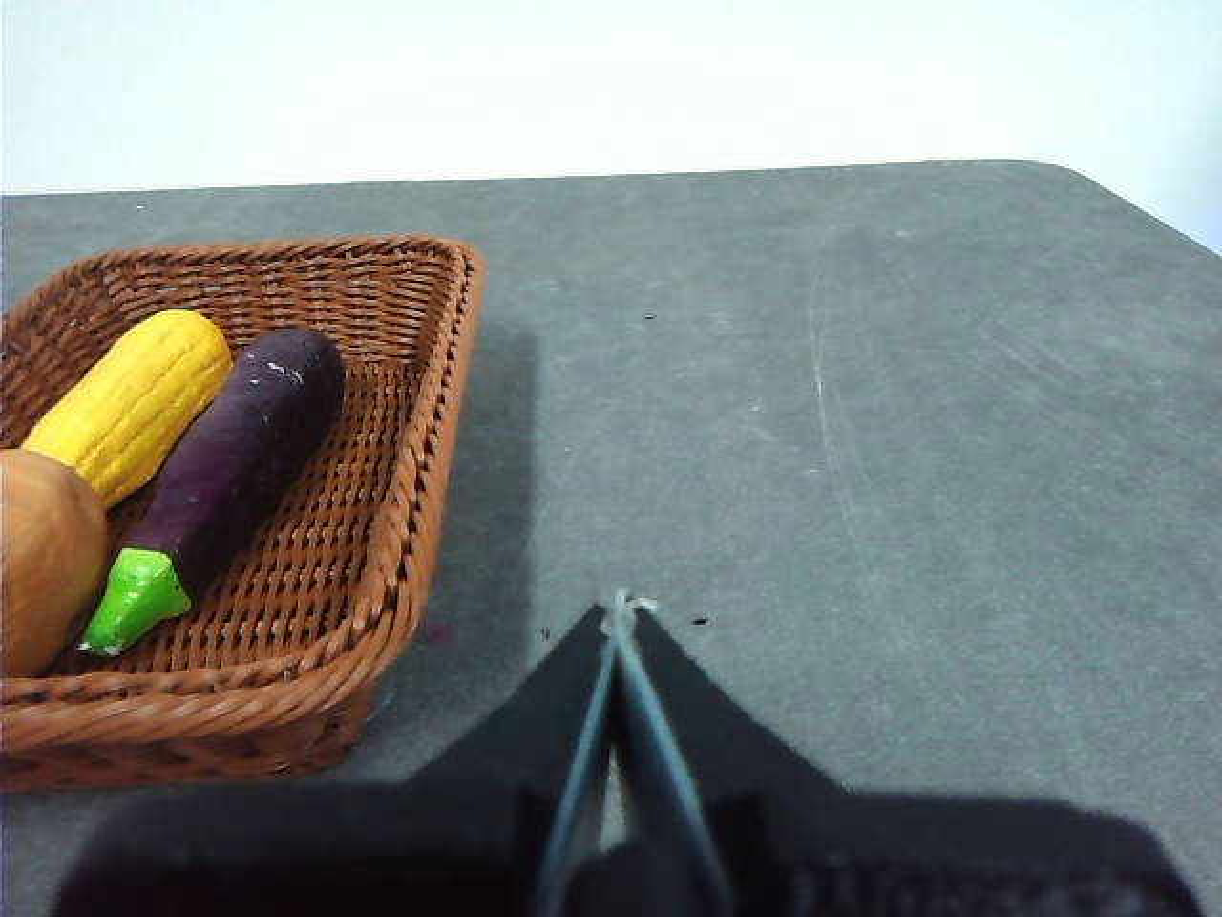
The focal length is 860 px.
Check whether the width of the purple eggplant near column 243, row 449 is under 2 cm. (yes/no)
no
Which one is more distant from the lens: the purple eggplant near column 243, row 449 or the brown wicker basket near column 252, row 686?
the purple eggplant
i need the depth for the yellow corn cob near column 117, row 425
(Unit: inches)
12.3 in
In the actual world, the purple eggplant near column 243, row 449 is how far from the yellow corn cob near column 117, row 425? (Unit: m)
0.051 m
